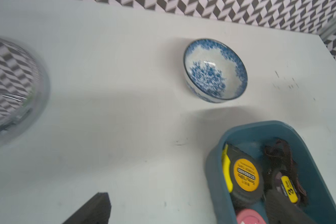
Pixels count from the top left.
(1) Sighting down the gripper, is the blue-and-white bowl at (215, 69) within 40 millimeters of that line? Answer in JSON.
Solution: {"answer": false}
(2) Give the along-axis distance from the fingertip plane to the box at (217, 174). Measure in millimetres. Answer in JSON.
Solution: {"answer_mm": 96}
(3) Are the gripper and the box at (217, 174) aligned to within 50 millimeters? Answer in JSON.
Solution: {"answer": false}
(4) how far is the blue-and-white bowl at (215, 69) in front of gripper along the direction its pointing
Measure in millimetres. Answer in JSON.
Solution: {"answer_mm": 278}
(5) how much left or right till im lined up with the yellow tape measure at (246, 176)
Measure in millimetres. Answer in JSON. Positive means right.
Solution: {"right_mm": 104}
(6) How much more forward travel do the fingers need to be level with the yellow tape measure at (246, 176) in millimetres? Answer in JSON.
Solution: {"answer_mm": 113}
